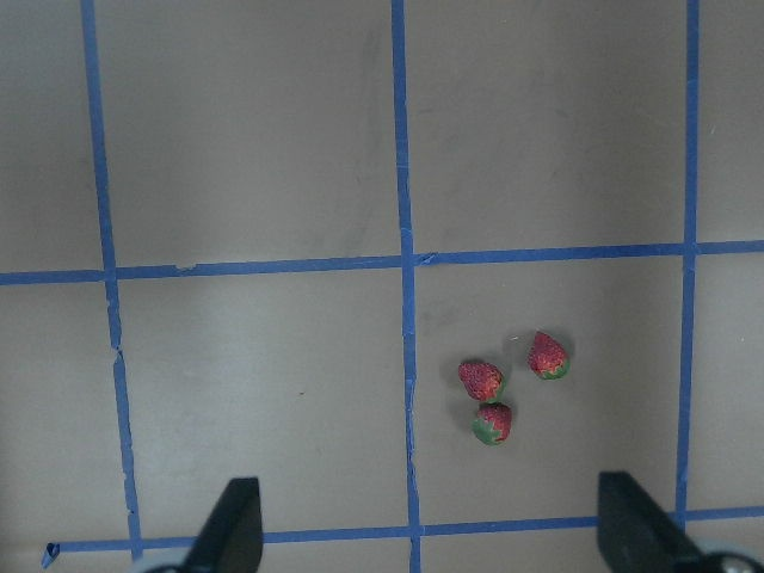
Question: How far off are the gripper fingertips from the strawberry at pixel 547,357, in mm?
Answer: 307

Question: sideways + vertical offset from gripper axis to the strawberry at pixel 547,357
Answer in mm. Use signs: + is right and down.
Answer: [116, 27]

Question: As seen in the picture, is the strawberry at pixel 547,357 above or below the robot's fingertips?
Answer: above

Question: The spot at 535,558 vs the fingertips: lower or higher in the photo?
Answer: lower

